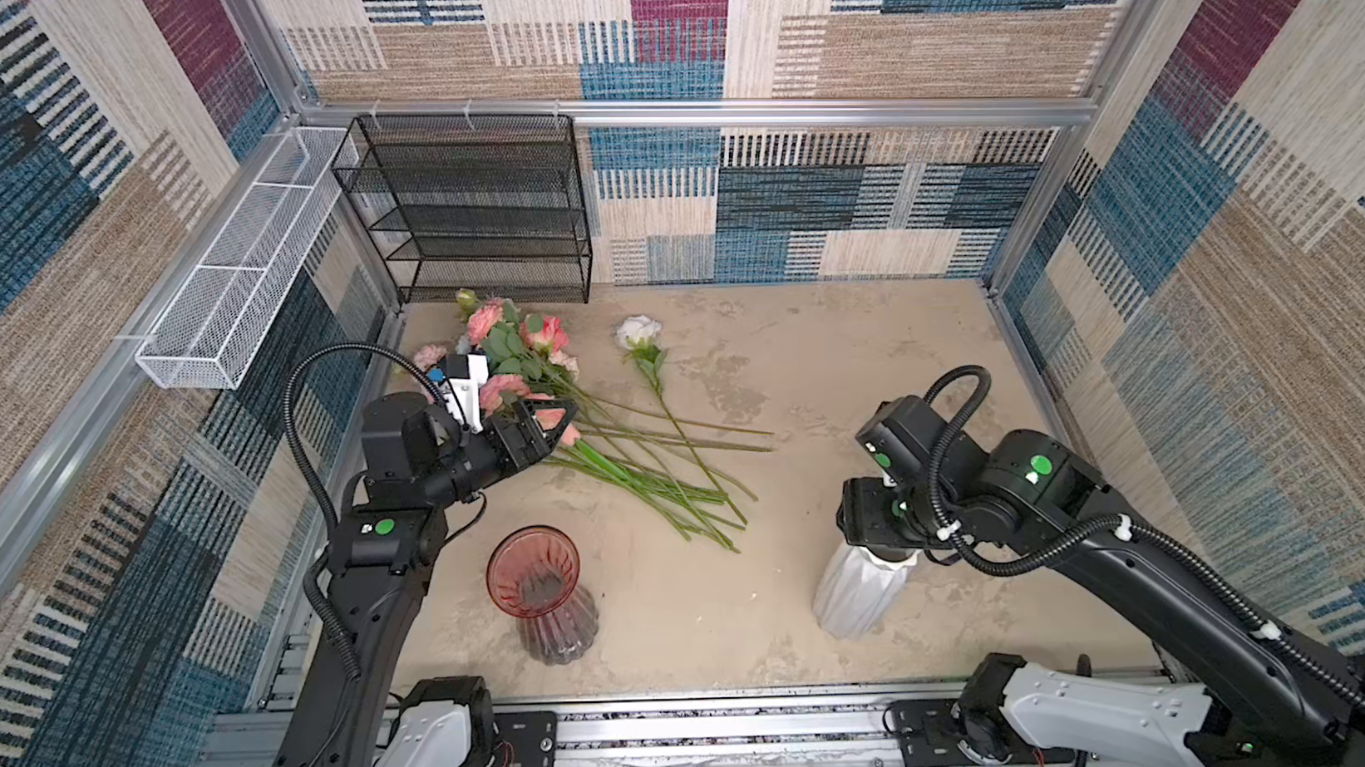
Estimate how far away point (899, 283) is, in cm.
127.3
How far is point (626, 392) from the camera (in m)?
1.08
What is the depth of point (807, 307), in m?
1.22
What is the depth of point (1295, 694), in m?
0.39
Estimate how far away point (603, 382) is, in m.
1.09
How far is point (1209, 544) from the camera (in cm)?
79.1
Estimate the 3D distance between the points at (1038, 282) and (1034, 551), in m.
0.85
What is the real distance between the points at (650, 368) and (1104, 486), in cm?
69.6
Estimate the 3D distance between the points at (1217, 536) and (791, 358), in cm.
61.6
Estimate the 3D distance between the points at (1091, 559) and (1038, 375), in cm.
82.0
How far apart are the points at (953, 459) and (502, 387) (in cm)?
63.4
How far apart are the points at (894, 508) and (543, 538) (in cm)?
37.4
